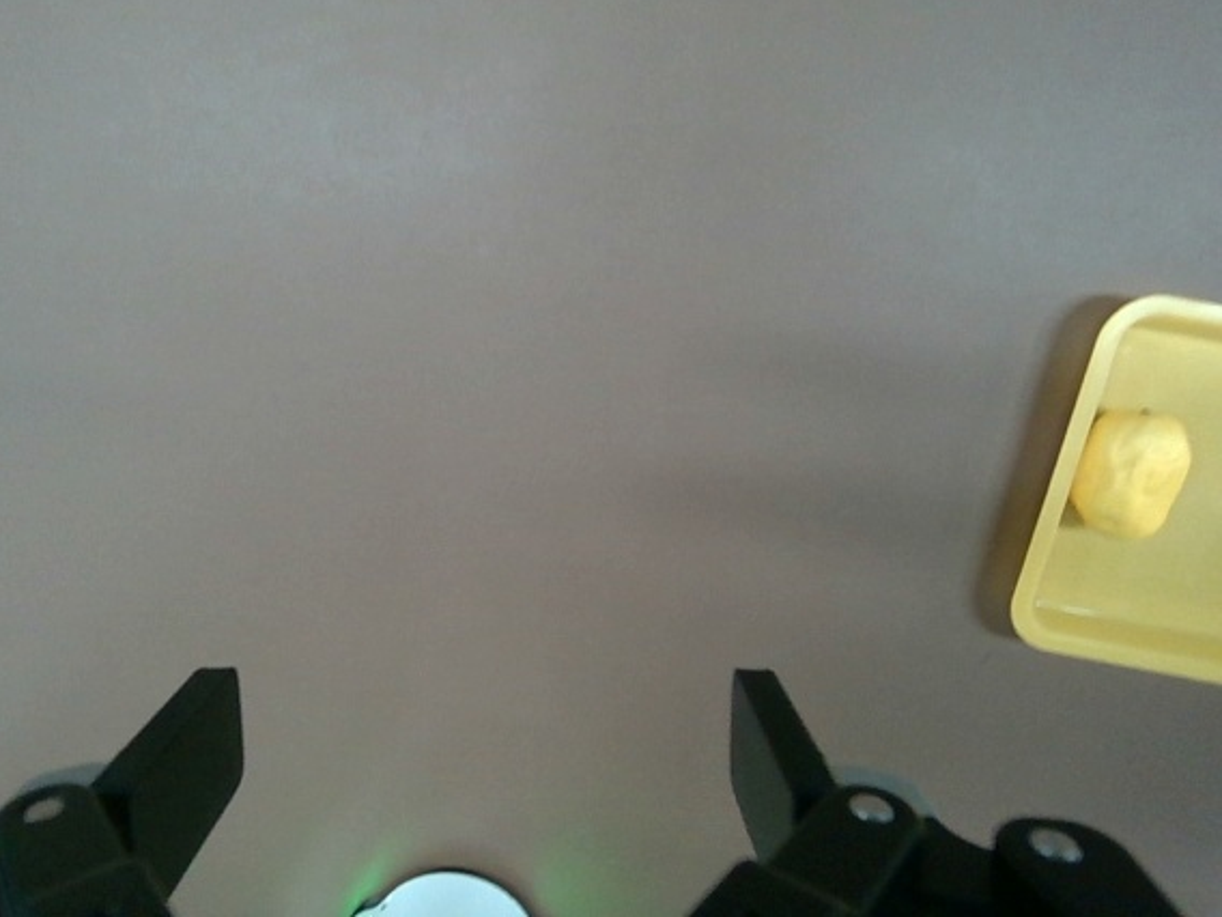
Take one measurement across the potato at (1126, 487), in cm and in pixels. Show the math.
Actual size ≈ 8.6 cm
Edges: (1111, 534), (1151, 413)
Size in pixels = √((1151 - 1111)² + (534 - 413)²) = 127 px
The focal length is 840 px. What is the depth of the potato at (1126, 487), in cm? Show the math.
Distance from the camera = focal length × actual size / size in pixels = 840 × 8.6 / 127 = 56.9 cm
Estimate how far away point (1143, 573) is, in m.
0.605
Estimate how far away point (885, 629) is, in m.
0.628
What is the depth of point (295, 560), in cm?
65.6
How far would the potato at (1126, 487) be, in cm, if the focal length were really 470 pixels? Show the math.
Distance from the camera = focal length × actual size / size in pixels = 470 × 8.6 / 127 = 31.8 cm
